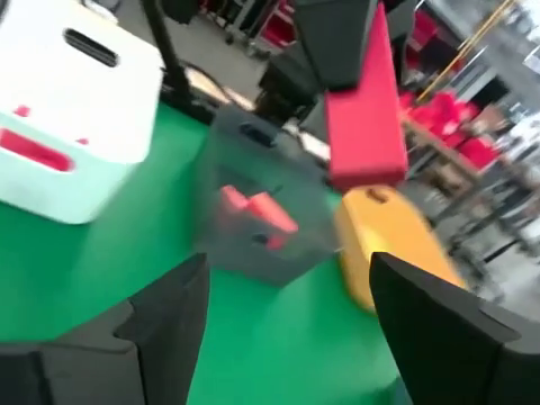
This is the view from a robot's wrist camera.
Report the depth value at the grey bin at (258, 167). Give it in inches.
18.7

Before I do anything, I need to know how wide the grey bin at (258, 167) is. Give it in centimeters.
14.5

